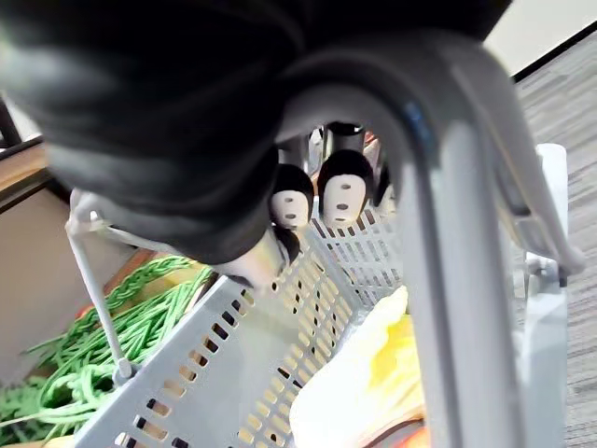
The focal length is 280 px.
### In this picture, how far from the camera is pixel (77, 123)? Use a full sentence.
The distance from the camera to pixel (77, 123) is 0.047 metres.

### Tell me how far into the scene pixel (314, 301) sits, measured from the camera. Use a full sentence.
In this image, the depth of pixel (314, 301) is roughly 0.351 metres.

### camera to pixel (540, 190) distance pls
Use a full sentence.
Along the camera's viewing axis, pixel (540, 190) is 0.073 metres out.

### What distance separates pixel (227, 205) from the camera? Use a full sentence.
The z-distance from the camera to pixel (227, 205) is 0.069 metres.

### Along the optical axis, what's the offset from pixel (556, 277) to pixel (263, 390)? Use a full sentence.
Seen from the camera, pixel (263, 390) lies further off than pixel (556, 277) by about 0.148 metres.

